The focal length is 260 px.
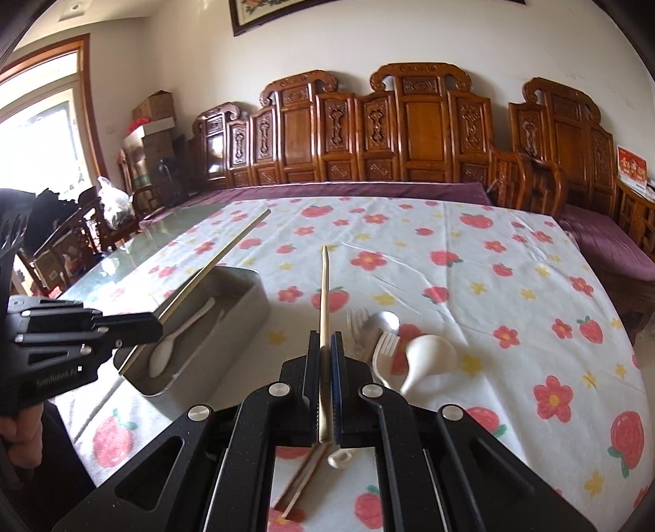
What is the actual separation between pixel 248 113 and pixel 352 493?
187.4 cm

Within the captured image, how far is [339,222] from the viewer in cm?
55.7

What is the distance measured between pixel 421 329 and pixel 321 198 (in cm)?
53.5

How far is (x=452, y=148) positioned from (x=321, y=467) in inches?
50.85

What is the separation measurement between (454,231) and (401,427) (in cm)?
47.2

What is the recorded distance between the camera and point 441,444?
0.056m

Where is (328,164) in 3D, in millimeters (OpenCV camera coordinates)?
(9, -555, 1333)

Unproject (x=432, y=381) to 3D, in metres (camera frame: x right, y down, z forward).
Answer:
(0.100, 0.109, 0.213)

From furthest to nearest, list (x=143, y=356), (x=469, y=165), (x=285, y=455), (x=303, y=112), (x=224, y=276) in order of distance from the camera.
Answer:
(x=303, y=112)
(x=469, y=165)
(x=224, y=276)
(x=143, y=356)
(x=285, y=455)

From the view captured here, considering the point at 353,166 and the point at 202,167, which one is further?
the point at 202,167

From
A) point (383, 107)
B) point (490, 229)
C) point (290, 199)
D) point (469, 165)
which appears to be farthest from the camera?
point (383, 107)

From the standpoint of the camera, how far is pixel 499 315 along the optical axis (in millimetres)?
265

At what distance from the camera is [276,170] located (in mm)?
1476

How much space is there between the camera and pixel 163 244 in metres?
0.644

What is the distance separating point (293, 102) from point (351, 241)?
1.244m

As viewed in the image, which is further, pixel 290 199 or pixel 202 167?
pixel 202 167

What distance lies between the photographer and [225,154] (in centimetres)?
160.1

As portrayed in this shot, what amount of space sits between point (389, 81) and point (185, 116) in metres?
1.627

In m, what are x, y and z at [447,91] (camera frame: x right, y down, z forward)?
(0.583, -0.853, 0.935)

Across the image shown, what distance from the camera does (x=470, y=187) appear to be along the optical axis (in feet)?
3.252

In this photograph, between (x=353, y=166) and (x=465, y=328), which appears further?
(x=353, y=166)

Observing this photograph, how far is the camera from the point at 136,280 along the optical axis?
48.2 cm

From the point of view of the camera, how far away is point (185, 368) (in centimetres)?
19.7
